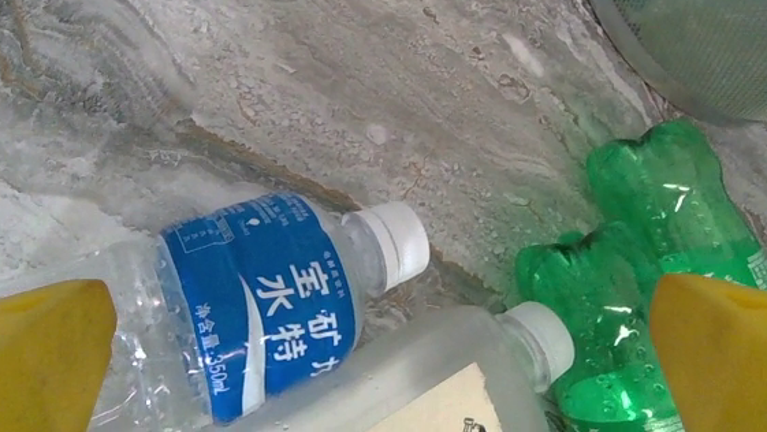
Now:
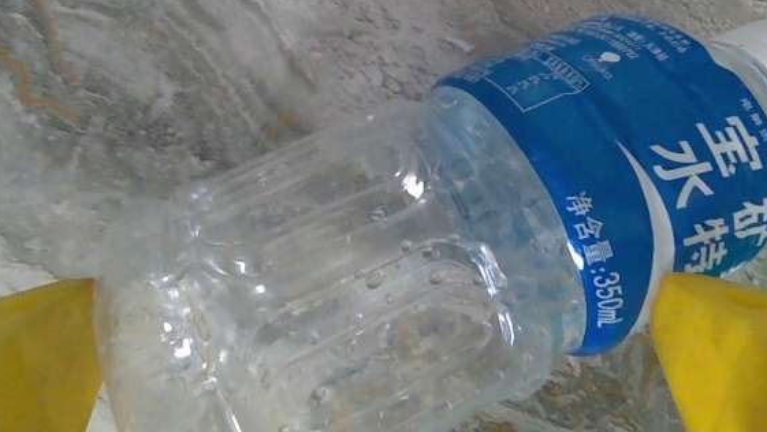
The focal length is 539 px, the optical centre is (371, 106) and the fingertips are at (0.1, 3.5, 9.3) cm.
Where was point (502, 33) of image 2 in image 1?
[313, 64]
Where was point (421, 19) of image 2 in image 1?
[263, 53]
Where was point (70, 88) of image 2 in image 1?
[35, 74]
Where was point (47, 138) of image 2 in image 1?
[16, 102]
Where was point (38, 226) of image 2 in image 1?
[4, 154]
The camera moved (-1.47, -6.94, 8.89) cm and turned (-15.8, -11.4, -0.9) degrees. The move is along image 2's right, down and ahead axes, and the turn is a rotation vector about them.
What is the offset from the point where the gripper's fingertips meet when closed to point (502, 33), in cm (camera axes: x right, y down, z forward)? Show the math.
In image 1: (313, 64)
Lens distortion: small
Without the rotation = (313, 64) rotated by (15.8, 11.4, 0.9) degrees = (423, -93)
Disparity in y = -93 − 33 = -126 px
Pixels from centre = -93 − 106 = -199 px
Depth = (focal length × move down − pixels from centre × move ahead) ÷ disparity = (539 × (-6.94) − (-199) × 8.89) ÷ (-126) = (-3740.66 − (-1769.11)) ÷ (-126) = -1971.55 ÷ (-126) = 15.6 cm
Right of the camera = (x − centre x) × depth ÷ focal length = (502 − 371) × 15.6 ÷ 539 = 3.8 cm
Down from the camera = (y − centre y) × depth ÷ focal length = (33 − 106) × 15.6 ÷ 539 = -2.1 cm
Offset = (right, down, depth) − fingertips = (3.8, -2.1, 15.6) − (0.1, 3.5, 9.3) = (3.7, -5.6, 6.3) cm
Between the fingers? no
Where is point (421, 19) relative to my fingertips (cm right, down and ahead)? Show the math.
In image 1: (263, 53)
Lens distortion: small
Without the rotation = (263, 53) rotated by (15.8, 11.4, 0.9) degrees = (371, -104)
Disparity in y = -104 − 19 = -123 px
Pixels from centre = -104 − 106 = -210 px
Depth = (focal length × move down − pixels from centre × move ahead) ÷ disparity = (539 × (-6.94) − (-210) × 8.89) ÷ (-123) = (-3740.66 − (-1866.9)) ÷ (-123) = -1873.76 ÷ (-123) = 15.2 cm
Right of the camera = (x − centre x) × depth ÷ focal length = (421 − 371) × 15.2 ÷ 539 = 1.4 cm
Down from the camera = (y − centre y) × depth ÷ focal length = (19 − 106) × 15.2 ÷ 539 = -2.5 cm
Offset = (right, down, depth) − fingertips = (1.4, -2.5, 15.2) − (0.1, 3.5, 9.3) = (1.3, -6.0, 5.9) cm
Between the fingers? no
